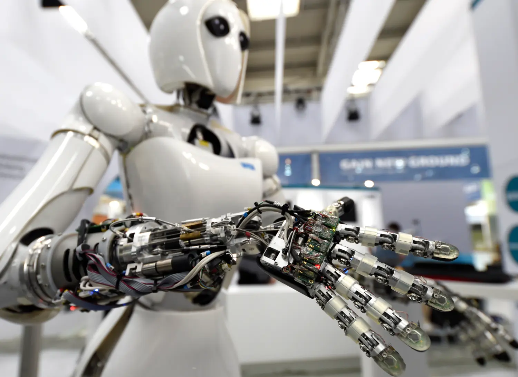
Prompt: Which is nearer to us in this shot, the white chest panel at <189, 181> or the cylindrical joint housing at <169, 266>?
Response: The cylindrical joint housing

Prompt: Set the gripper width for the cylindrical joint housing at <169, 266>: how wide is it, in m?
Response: 0.02 m

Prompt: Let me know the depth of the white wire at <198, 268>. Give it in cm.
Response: 53 cm

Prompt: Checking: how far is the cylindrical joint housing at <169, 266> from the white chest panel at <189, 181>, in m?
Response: 0.31 m

